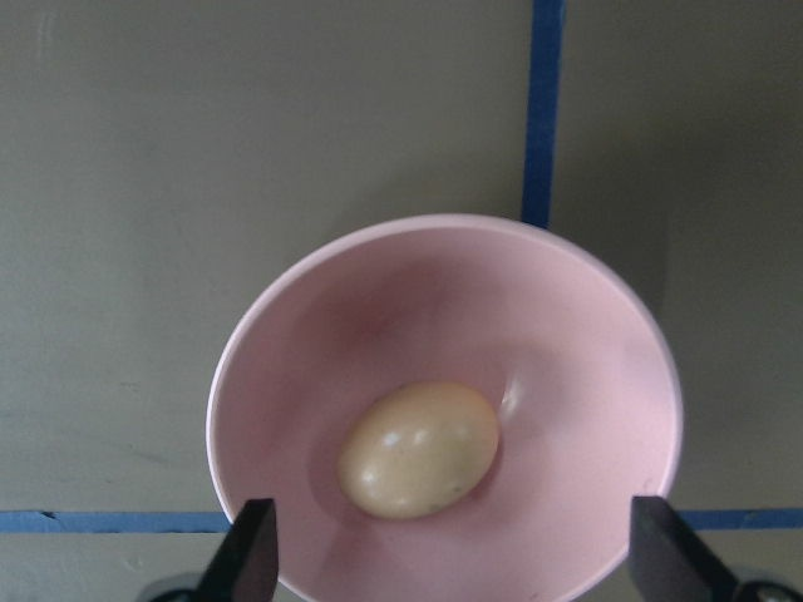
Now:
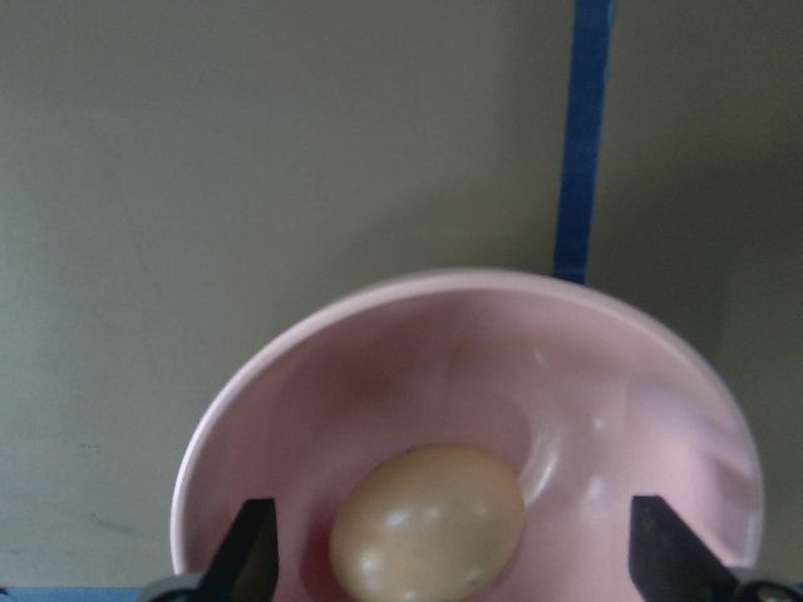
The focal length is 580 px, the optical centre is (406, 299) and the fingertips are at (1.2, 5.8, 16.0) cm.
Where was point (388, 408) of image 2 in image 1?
[383, 349]
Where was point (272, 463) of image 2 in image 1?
[288, 391]
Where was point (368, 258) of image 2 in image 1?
[365, 219]
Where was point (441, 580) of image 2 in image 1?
[430, 487]
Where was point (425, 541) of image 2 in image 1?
[417, 456]
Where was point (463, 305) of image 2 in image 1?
[445, 251]
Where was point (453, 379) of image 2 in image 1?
[438, 324]
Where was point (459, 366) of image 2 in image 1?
[443, 313]
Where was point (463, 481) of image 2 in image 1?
[446, 407]
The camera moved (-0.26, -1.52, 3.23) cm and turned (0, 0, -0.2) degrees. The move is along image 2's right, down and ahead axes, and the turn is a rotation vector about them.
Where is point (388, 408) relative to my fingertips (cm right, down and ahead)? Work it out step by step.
Same point in image 1: (383, 349)
Lens distortion: small
Corrected for the turn = (383, 349) rotated by (0, 0, 0.2) degrees = (383, 349)
Disparity in y = 349 - 408 = -59 px
Pixels from centre = 349 - 299 = 50 px
Depth = (focal length * move down - pixels from centre * move ahead) / disparity = (580 * (-1.52) - 50 * 3.23) / (-59) = (-881.6 - 161.5) / (-59) = -1043.1 / (-59) = 17.7 cm
Right of the camera = (x - centre x) * depth / focal length = (388 - 406) * 17.7 / 580 = -0.5 cm
Down from the camera = (y - centre y) * depth / focal length = (408 - 299) * 17.7 / 580 = 3.3 cm
Offset = (right, down, depth) - fingertips = (-0.5, 3.3, 17.7) - (1.2, 5.8, 16.0) = (-1.7, -2.5, 1.7) cm
Between the fingers? no
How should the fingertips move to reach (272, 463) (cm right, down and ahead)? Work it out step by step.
Same point in image 1: (288, 391)
Lens distortion: small
Corrected for the turn = (288, 391) rotated by (0, 0, 0.2) degrees = (288, 391)
Disparity in y = 391 - 463 = -72 px
Pixels from centre = 391 - 299 = 92 px
Depth = (focal length * move down - pixels from centre * move ahead) / disparity = (580 * (-1.52) - 92 * 3.23) / (-72) = (-881.6 - 297.16) / (-72) = -1178.76 / (-72) = 16.4 cm
Right of the camera = (x - centre x) * depth / focal length = (272 - 406) * 16.4 / 580 = -3.8 cm
Down from the camera = (y - centre y) * depth / focal length = (463 - 299) * 16.4 / 580 = 4.6 cm
Offset = (right, down, depth) - fingertips = (-3.8, 4.6, 16.4) - (1.2, 5.8, 16.0) = (-5.0, -1.2, 0.4) cm
Between the fingers? maybe
